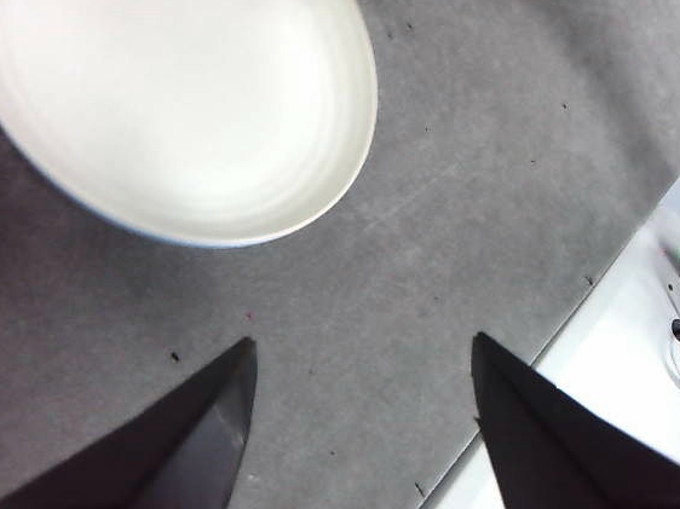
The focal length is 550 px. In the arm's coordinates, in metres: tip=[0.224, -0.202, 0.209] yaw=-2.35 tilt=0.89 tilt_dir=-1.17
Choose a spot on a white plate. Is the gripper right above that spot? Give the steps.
White plate: at (180, 76)
Spot straight below the gripper: (211, 423)
Error right in the picture ≈ -0.044 m
Error up in the picture ≈ 0.164 m
Picture right, in the arm's axes = (cos(yaw), sin(yaw)) = (cos(-2.35), sin(-2.35)) = (-0.703, -0.711)
Picture up, in the arm's axes = (-sin(yaw), cos(yaw)) = (0.711, -0.703)
Move = error right · picture right + error up · picture up = -0.044 · (-0.703, -0.711) + 0.164 · (0.711, -0.703) = (0.148, -0.084) m
Goal = tip + move = (0.224, -0.202) + (0.148, -0.084) = (0.372, -0.286) m
Distance to move = √(0.148² + (-0.084)²) = 0.170 m
Lined up (within 0.02 m)? 0.170 ≥ 0.02, so no
